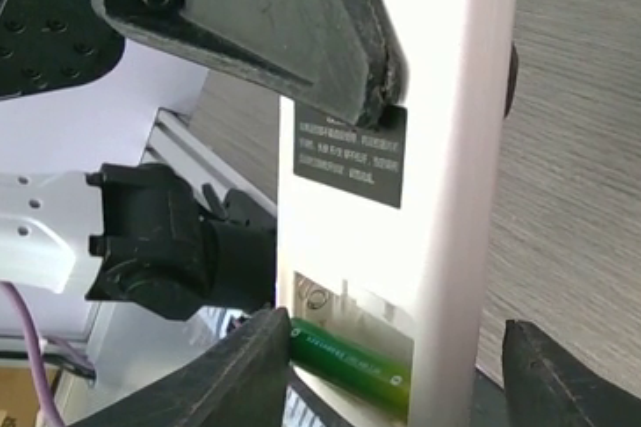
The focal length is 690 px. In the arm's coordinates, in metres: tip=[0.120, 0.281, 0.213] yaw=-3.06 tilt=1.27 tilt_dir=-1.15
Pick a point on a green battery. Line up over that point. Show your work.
Green battery: at (339, 362)
Spot straight below the gripper: (393, 332)
Error right in the image ≈ -0.002 m
Error up in the image ≈ -0.008 m
Image right, in the arm's axes = (cos(yaw), sin(yaw)) = (cos(-3.06), sin(-3.06)) = (-0.997, -0.082)
Image up, in the arm's axes = (-sin(yaw), cos(yaw)) = (0.082, -0.997)
Move = error right × image right + error up × image up = -0.002 × (-0.997, -0.082) + (-0.008) × (0.082, -0.997) = (0.001, 0.008) m
New position = tip + move = (0.120, 0.281) + (0.001, 0.008) = (0.121, 0.289) m
Distance to move = √(0.001² + 0.008²) = 0.008 m
Lined up before the move (within 0.02 m)? 0.008 < 0.02, so yes
